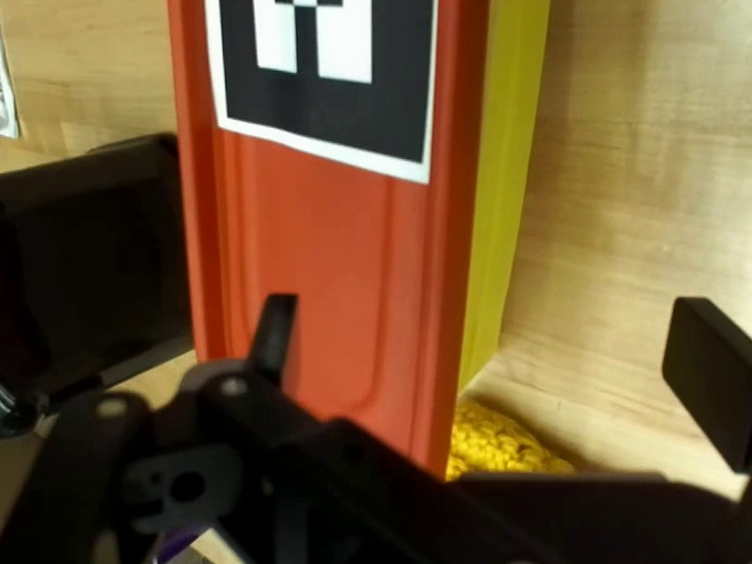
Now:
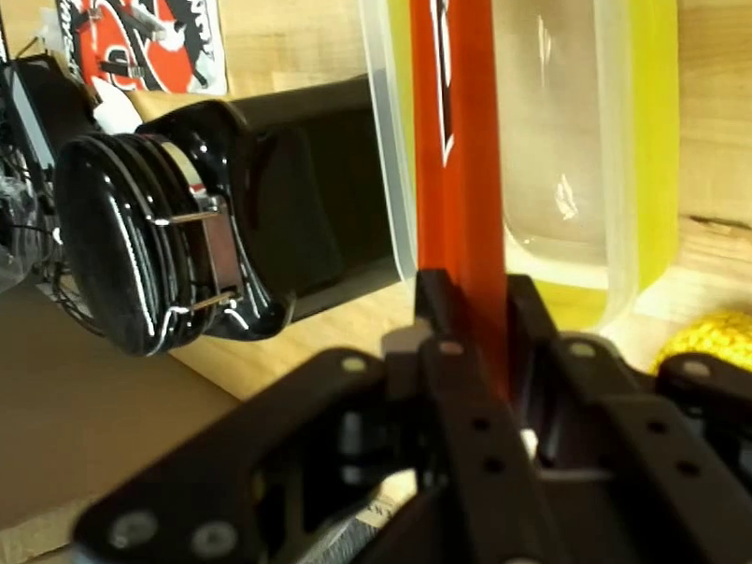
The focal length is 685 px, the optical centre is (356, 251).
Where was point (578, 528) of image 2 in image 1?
on the gripper
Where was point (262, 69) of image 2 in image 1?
[51, 117]
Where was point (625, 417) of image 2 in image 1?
on the gripper
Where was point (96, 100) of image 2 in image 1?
out of view
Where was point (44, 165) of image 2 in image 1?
out of view
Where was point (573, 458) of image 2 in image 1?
on the gripper
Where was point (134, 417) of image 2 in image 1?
out of view
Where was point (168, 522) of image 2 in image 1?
on the gripper
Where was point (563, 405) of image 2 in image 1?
on the gripper
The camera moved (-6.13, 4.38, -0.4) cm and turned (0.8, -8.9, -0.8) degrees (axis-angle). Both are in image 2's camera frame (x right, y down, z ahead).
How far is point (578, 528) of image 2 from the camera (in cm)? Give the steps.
Match in image 1: it moves with the camera, so can't triangulate
Estimated depth ~ 8.6 cm
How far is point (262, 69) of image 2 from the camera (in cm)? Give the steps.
Match in image 1: (51, 117)
Lens distortion: small
With the camera's turn undone = (51, 117) rotated by (-0.8, 8.9, 0.8) degrees = (173, 131)
Disparity in x = 173 - 262 = -89 px
Pixels from centre = 173 - 356 = -183 px
Depth = (focal length * move right - pixels from centre * move ahead) / disparity = (685 * (-6.13) - (-183) * (-0.4)) / (-89) = (-4199.05 - 73.2) / (-89) = -4272.25 / (-89) = 48.0 cm
